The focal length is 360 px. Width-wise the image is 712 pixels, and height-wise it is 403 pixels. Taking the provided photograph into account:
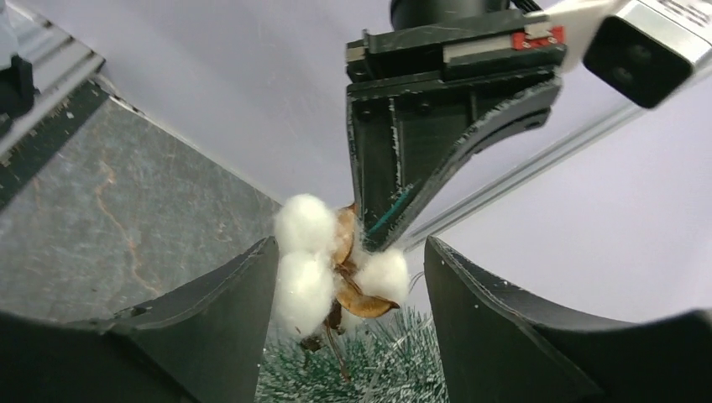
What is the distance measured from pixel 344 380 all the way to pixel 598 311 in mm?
539

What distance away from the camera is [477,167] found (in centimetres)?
79.2

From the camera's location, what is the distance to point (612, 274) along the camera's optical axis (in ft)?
1.953

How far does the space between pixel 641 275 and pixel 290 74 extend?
2.153ft

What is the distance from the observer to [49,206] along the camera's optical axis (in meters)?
0.397

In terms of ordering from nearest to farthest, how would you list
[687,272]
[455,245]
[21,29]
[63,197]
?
[63,197], [21,29], [687,272], [455,245]

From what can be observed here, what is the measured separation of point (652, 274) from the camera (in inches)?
22.01

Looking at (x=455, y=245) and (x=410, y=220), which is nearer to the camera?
(x=410, y=220)

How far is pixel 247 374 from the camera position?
0.107m

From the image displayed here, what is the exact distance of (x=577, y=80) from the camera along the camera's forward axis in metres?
0.665

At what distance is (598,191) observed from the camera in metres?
0.679

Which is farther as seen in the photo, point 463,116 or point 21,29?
point 21,29

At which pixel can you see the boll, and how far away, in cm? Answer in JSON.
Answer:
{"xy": [312, 262], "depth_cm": 15.4}

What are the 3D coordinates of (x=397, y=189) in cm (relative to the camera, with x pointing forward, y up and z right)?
(18.2, 0.7, 2.2)

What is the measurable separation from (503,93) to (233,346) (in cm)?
15.2

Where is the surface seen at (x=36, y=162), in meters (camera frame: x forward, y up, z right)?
(0.421, 0.048, -0.373)

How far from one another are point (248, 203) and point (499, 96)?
55.0 centimetres

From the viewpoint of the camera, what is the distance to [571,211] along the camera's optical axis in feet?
2.282
